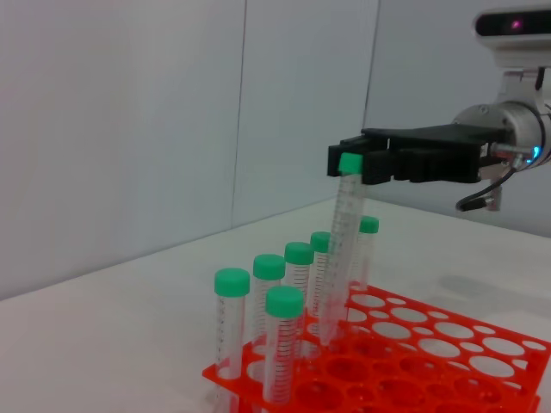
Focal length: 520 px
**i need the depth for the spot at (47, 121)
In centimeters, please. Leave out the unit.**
50.0

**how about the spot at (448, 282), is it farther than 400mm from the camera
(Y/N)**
Y

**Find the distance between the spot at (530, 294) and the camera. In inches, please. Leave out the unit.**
24.7

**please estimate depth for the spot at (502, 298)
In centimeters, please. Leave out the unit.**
60.8

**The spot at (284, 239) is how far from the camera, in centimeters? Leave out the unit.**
73.8

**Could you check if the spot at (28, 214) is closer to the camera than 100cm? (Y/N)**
Y

